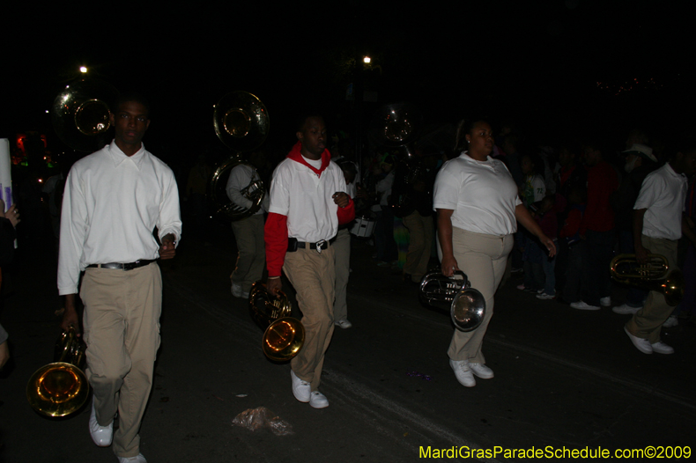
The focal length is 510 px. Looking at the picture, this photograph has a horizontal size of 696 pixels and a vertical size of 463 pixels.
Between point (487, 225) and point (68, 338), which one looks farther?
point (487, 225)

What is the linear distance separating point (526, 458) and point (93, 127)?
6.29 meters

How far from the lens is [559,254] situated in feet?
24.2

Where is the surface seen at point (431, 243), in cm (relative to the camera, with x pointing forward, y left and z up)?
(838, -138, -20)

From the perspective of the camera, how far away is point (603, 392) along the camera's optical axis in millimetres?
4392

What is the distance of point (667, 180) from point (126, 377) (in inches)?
205

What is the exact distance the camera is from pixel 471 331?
433 centimetres

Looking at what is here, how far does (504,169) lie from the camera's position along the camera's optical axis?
4467 millimetres

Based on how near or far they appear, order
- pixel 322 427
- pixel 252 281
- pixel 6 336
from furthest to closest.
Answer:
pixel 252 281, pixel 322 427, pixel 6 336

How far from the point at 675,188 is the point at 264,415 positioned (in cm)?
454

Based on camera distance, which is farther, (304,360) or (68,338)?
(304,360)

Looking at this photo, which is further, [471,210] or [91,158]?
[471,210]

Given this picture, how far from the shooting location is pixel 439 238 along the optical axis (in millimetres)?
4275

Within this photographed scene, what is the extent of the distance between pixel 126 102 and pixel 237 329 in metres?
3.47

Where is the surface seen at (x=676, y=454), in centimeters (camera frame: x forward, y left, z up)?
(349, -225, -153)

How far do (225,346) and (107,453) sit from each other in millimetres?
2052

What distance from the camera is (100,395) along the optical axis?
309 centimetres

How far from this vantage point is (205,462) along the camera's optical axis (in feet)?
10.9

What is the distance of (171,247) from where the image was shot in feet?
10.1

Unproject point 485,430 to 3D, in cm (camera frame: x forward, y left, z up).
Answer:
(373, -101, -147)

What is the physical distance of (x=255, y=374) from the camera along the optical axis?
4.71 meters

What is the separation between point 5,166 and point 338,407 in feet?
9.50

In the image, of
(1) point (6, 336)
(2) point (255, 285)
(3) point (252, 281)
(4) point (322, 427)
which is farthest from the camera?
(3) point (252, 281)
